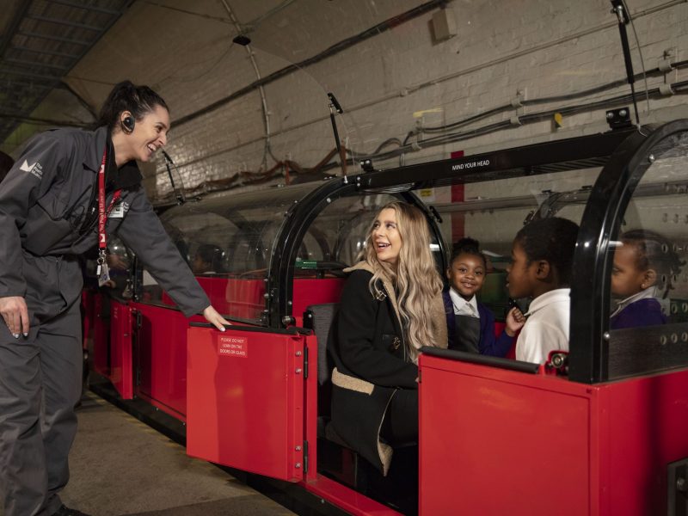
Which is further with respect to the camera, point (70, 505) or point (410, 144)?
point (410, 144)

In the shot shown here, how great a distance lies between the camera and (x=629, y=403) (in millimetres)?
1465

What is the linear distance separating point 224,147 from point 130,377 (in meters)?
3.81

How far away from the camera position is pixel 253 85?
6.44 m

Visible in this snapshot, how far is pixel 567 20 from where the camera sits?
12.1 ft

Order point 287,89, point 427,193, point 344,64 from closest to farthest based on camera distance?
point 427,193 < point 344,64 < point 287,89

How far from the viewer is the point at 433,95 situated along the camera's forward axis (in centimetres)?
478

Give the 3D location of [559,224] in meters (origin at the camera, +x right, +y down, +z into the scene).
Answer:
(0.68, -0.11, 1.84)

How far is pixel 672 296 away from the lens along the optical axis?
181 centimetres

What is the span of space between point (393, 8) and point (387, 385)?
3.35 meters

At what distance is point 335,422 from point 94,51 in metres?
6.24

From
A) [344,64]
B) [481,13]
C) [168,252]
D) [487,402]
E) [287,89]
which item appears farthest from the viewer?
[287,89]

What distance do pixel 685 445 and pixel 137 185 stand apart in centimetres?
214

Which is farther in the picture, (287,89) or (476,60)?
(287,89)

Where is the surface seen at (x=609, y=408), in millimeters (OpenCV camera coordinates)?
(645, 367, 1412)

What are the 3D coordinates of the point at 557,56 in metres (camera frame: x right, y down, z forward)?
(1.42, -1.34, 3.86)

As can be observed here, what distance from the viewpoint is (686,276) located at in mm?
1835

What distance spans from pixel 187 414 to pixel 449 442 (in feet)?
5.19

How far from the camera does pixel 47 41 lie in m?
6.74

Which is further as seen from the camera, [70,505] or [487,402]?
[70,505]

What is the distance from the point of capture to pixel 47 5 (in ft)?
19.3

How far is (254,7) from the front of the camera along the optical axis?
532 cm

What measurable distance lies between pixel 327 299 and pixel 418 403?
5.05 feet
